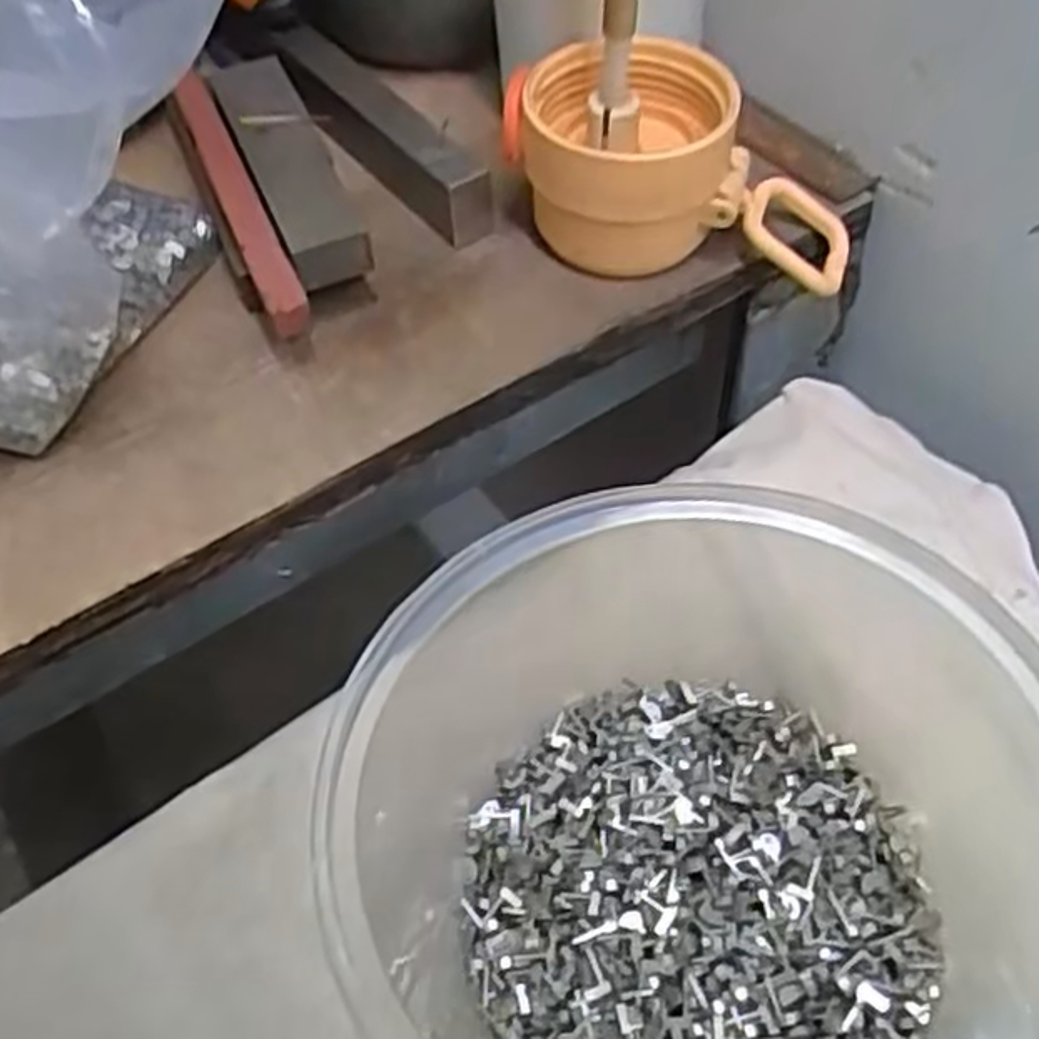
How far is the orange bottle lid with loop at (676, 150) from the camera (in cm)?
34.2
